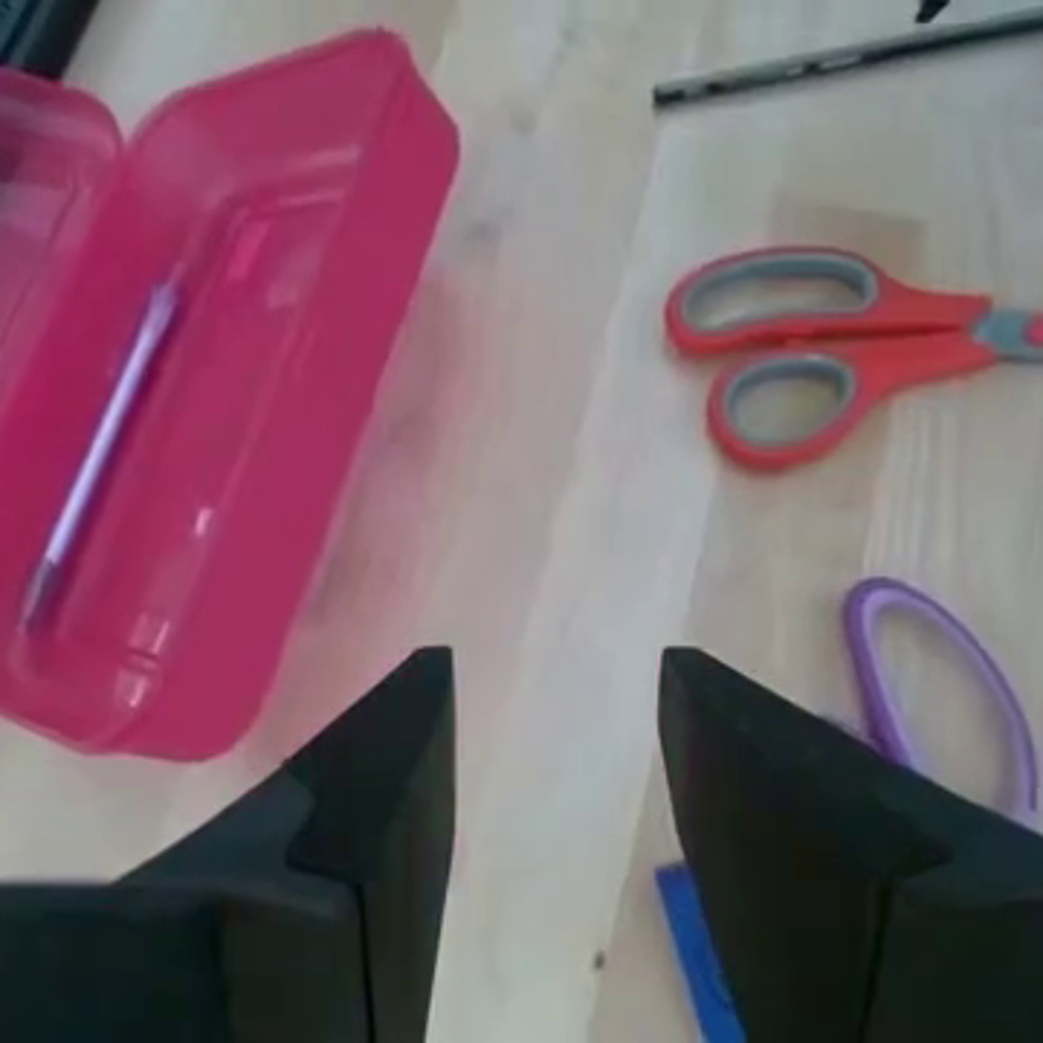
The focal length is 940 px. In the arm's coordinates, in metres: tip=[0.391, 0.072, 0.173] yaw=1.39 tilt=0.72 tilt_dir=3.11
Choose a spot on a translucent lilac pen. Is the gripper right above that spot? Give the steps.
Translucent lilac pen: pixel (163, 302)
Going straight down, the gripper lands at: (594, 810)
Offset right in the image ≈ -0.147 m
Offset up in the image ≈ 0.176 m
Image right, in the arm's axes = (cos(yaw), sin(yaw)) = (cos(1.39), sin(1.39)) = (0.180, 0.984)
Image up, in the arm's axes = (-sin(yaw), cos(yaw)) = (-0.984, 0.180)
Move = offset right × image right + offset up × image up = -0.147 × (0.180, 0.984) + 0.176 × (-0.984, 0.180) = (-0.200, -0.113) m
Target = tip + move = (0.391, 0.072) + (-0.200, -0.113) = (0.191, -0.041) m
Length of the move = √((-0.200)² + (-0.113)²) = 0.230 m
Lined up (within 0.02 m)? 0.230 ≥ 0.02, so no
